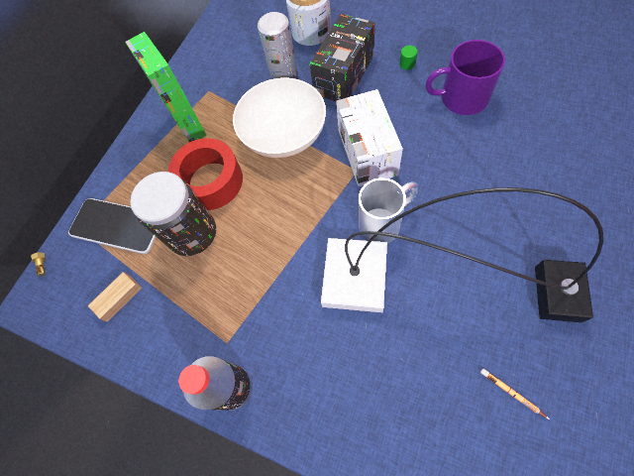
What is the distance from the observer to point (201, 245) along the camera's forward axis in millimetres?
657

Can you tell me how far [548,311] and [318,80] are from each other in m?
0.53

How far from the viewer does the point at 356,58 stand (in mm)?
720

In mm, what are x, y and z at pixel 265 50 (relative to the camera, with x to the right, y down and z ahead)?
(-89, -327, 717)

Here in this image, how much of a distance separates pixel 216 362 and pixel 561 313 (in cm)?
45.6

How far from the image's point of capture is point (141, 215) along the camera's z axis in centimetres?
56.3

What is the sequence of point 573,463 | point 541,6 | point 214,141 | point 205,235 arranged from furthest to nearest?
point 541,6 → point 214,141 → point 205,235 → point 573,463

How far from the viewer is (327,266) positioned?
2.023 feet

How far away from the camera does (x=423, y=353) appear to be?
58.4 cm

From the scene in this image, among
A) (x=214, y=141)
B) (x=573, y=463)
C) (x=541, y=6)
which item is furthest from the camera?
(x=541, y=6)

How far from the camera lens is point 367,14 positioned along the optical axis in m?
0.86

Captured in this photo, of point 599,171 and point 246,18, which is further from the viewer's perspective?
point 246,18

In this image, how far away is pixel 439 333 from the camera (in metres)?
0.59

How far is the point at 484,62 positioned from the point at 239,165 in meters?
0.47

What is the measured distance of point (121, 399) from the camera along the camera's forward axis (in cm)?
136.5

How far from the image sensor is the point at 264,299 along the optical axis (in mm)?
638

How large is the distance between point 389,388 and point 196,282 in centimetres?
33.6

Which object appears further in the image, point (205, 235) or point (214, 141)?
point (214, 141)

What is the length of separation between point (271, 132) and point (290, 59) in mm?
133

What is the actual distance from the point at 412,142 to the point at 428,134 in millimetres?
33

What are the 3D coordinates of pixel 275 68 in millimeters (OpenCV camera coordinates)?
(-75, -307, 748)

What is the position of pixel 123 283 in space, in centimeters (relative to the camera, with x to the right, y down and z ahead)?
(-30.4, 7.1, 64.6)

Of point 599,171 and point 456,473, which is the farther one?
point 599,171
